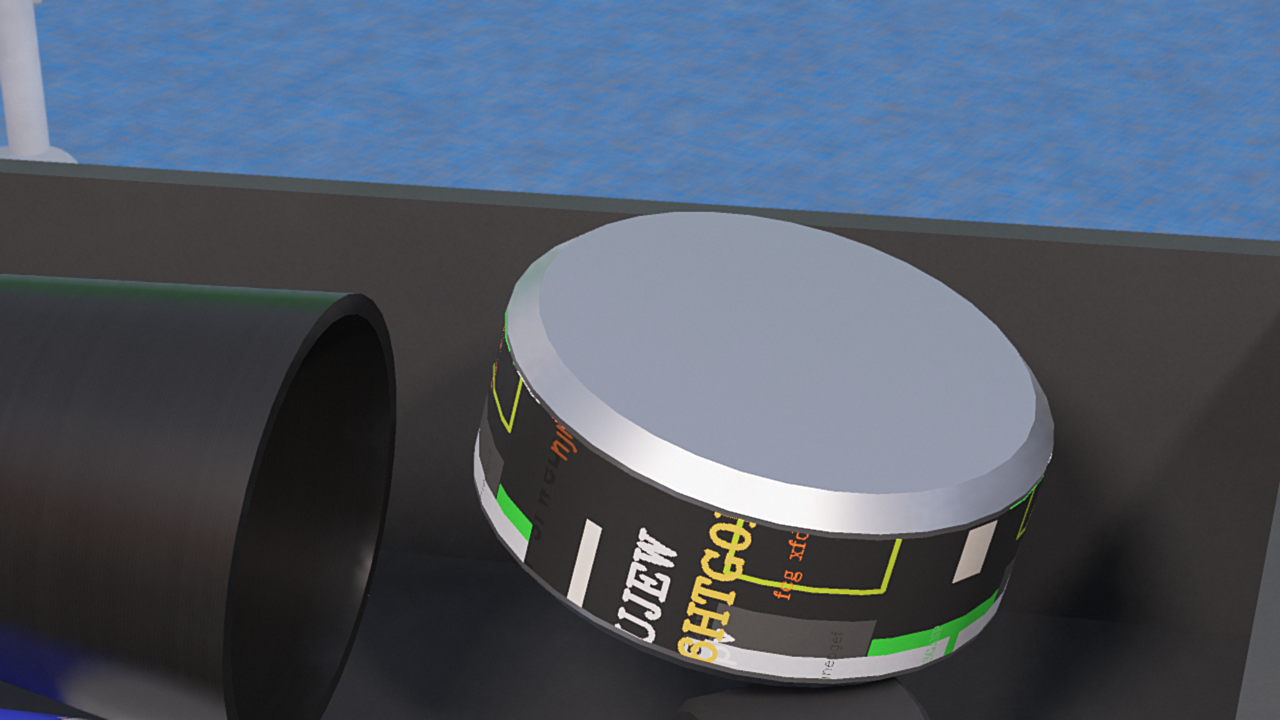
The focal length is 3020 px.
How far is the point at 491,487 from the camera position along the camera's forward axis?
0.452 metres

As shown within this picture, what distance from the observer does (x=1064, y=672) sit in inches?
20.63

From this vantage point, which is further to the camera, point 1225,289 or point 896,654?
point 1225,289

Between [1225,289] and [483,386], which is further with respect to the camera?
[483,386]

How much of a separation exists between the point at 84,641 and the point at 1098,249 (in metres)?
0.194

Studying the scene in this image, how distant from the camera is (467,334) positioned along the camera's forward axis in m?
0.552

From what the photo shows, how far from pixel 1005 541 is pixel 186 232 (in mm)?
187

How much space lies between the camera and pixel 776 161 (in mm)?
3416

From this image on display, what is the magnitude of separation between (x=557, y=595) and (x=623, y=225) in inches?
2.59

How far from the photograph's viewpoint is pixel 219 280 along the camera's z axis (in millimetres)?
562

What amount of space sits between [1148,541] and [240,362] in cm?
19.3

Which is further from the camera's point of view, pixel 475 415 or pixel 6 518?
pixel 475 415

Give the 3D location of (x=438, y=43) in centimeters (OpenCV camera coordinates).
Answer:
(-25.8, -40.5, 387.1)

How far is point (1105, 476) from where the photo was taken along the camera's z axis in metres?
0.529

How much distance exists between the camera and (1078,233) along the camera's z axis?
0.518 metres

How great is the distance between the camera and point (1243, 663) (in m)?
0.525

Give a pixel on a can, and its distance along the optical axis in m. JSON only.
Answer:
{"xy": [760, 448], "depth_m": 0.429}

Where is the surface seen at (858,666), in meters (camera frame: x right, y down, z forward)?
(0.032, 0.044, 0.438)
